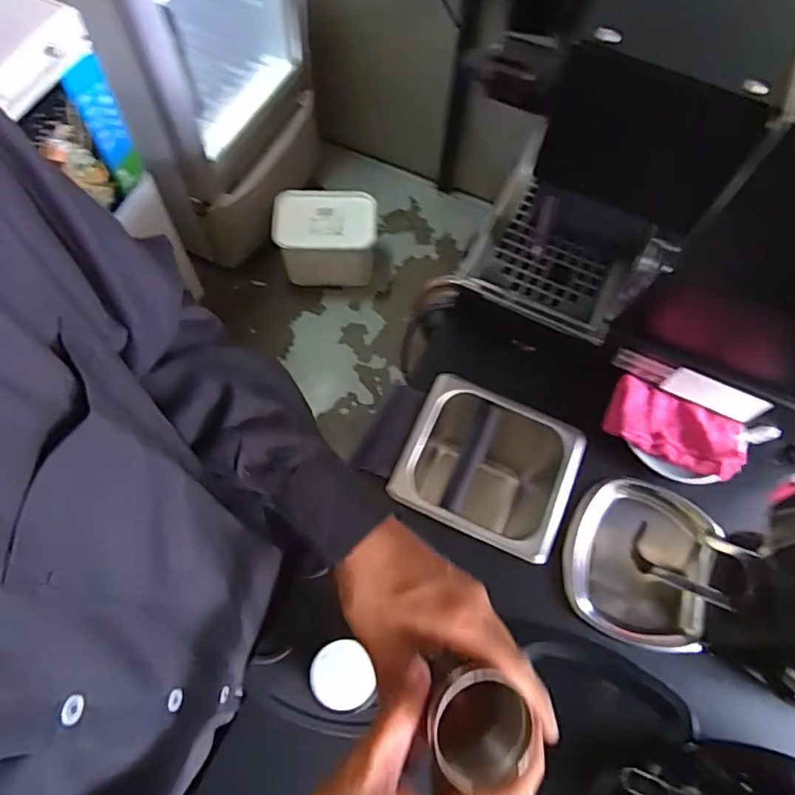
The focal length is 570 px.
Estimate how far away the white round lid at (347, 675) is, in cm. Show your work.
Opposite edges: (342, 638), (342, 712)
Physical size ≈ 6.5 cm
Size in pixels = 712 - 638 = 74 px
Distance from the camera = focal length · physical size / size in pixels = 570 · 6.5 / 74 = 50.1 cm
